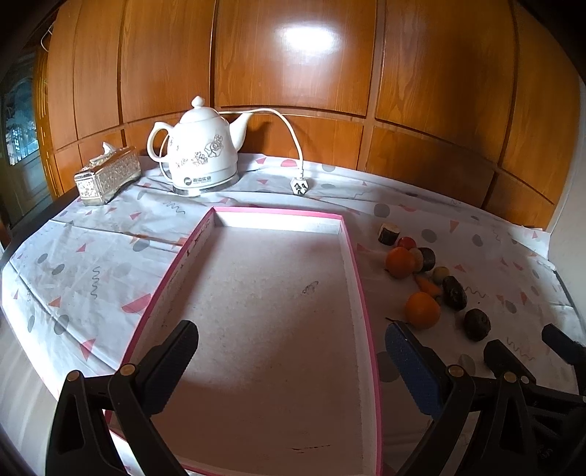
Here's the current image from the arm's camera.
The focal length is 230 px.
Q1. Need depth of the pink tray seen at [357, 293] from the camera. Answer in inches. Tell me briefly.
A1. Approximately 8.0 inches.

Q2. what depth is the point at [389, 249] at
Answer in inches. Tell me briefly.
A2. Estimated at 12.4 inches.

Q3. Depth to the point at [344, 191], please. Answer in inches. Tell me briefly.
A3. 17.7 inches.

